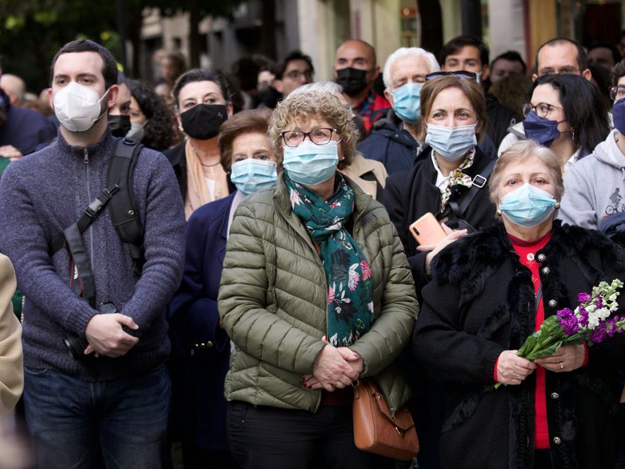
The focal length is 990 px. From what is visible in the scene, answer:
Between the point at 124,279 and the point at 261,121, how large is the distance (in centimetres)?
141

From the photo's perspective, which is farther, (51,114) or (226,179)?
(51,114)

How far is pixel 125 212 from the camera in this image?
4.65 m

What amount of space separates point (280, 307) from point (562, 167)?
2.12 m

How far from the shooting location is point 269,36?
1726cm

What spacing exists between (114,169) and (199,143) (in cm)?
187

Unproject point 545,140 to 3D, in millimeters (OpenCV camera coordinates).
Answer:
(1342, -541, 5672)

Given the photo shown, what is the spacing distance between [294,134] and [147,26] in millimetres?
35614

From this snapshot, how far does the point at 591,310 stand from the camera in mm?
4070

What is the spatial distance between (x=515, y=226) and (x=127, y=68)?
508 inches

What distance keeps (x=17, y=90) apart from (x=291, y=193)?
839cm

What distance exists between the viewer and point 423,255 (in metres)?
4.95

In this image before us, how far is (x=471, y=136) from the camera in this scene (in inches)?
213

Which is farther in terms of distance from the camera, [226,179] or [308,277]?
[226,179]

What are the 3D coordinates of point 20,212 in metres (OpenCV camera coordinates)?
(-1.37, -0.10, 4.61)

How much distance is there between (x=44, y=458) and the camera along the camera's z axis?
4.58 metres

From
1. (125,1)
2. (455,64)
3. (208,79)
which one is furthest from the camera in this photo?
(125,1)

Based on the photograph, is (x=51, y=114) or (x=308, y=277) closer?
(x=308, y=277)

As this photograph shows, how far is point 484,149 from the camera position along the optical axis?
5882mm

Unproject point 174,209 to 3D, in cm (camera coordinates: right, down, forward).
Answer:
(-67, -12, 482)

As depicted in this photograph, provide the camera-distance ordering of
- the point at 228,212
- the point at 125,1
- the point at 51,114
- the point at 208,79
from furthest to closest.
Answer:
the point at 125,1, the point at 51,114, the point at 208,79, the point at 228,212

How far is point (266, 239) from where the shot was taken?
4449mm

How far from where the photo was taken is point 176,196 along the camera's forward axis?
192 inches
